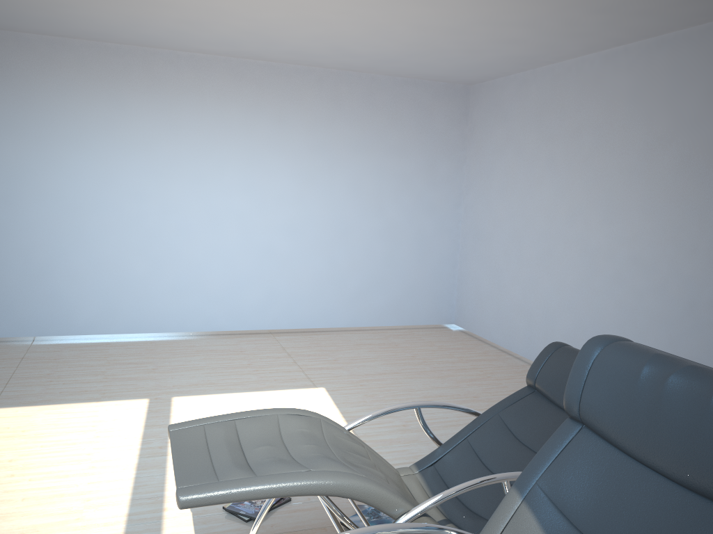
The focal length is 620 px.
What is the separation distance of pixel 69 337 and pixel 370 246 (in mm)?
3338

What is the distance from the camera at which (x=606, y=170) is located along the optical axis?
521cm

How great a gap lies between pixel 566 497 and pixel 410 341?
16.7 ft

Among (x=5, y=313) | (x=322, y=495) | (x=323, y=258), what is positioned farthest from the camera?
(x=323, y=258)

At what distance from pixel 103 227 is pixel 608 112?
4849mm

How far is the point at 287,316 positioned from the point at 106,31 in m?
3.36

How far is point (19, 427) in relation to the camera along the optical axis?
406 centimetres

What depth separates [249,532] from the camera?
2.99 metres

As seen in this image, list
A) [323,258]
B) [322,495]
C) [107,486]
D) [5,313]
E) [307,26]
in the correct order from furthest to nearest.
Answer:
1. [323,258]
2. [5,313]
3. [307,26]
4. [107,486]
5. [322,495]

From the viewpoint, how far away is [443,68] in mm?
6379

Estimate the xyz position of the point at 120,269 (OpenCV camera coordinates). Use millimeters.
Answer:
(-2406, 25, 6302)

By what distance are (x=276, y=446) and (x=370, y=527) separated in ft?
2.02

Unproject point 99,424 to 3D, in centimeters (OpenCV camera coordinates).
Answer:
(-174, 107, 417)

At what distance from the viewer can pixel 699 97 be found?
4353 millimetres

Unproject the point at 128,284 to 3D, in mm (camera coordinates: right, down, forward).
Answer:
(-2345, 175, 6349)

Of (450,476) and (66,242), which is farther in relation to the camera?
(66,242)

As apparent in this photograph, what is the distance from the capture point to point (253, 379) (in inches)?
208

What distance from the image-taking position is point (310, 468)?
2.14 metres

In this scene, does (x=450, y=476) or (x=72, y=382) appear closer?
(x=450, y=476)

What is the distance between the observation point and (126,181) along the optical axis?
20.4 feet

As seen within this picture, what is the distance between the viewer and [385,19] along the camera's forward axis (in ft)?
15.2

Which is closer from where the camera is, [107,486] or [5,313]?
[107,486]

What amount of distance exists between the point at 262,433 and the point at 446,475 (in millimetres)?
918
